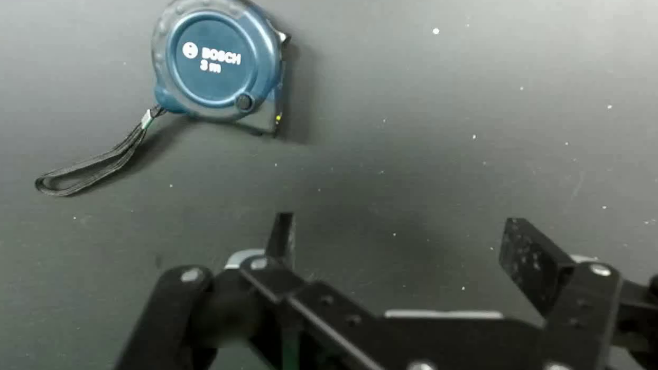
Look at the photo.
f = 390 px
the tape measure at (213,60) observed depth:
0.179 metres
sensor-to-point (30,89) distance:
0.220 metres
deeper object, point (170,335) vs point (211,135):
point (211,135)
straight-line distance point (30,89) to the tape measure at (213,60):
0.123 metres
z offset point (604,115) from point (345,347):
0.131 metres
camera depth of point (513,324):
0.095 metres
